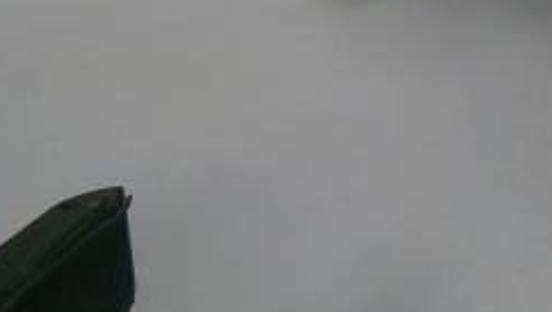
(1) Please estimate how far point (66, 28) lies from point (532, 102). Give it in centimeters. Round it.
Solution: 23 centimetres
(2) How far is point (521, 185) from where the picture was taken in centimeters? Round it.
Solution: 19 centimetres
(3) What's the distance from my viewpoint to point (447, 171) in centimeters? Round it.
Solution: 19 centimetres
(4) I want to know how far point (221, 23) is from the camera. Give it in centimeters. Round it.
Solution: 26 centimetres
